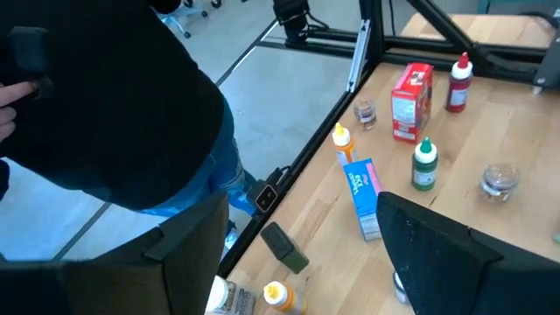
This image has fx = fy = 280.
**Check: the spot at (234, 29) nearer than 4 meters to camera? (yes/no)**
Yes.

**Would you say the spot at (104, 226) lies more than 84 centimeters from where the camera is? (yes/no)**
Yes.

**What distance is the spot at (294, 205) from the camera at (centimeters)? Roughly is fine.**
54 centimeters.

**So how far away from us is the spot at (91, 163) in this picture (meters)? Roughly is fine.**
0.50 meters.

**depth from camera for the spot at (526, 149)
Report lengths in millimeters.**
445 millimeters.

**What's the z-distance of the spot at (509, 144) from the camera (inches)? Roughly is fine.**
18 inches.

